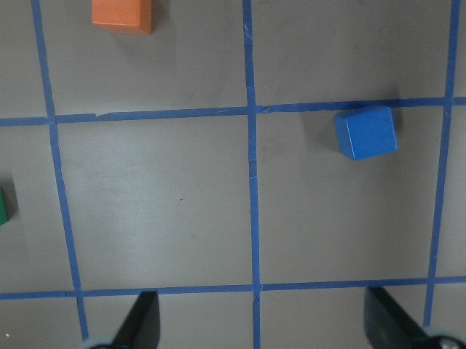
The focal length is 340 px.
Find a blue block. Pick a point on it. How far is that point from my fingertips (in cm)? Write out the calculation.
Where the fingertips would meet: at (259, 296), depth ≈ 16.0 cm
Blue block: at (365, 130), depth ≈ 36.2 cm
Ahead = object depth − fingertip depth = 36.2 − 16.0 = 20.2 cm
Right of the fingertips ≈ 12.8 cm
Down from the fingertips ≈ -10.5 cm
Straight-line distance = √(ahead² + right² + down²) = √(20.2² + 12.8² + (-10.5)²) = 26.1 cm
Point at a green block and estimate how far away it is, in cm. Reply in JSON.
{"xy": [4, 218], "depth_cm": 43.5}
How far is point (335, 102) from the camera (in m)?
0.41
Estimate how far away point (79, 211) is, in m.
0.44
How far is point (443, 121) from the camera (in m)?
0.41
